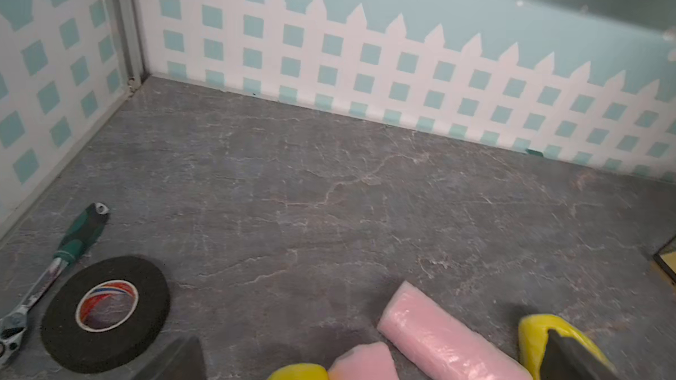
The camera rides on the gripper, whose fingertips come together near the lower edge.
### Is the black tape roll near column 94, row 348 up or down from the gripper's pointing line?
Down.

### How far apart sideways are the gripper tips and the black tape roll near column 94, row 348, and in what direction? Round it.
21 centimeters left.

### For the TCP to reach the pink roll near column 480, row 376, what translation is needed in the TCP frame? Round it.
10 centimeters right / 21 centimeters down / 14 centimeters forward.

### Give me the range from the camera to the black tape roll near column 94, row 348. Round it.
29 centimeters.

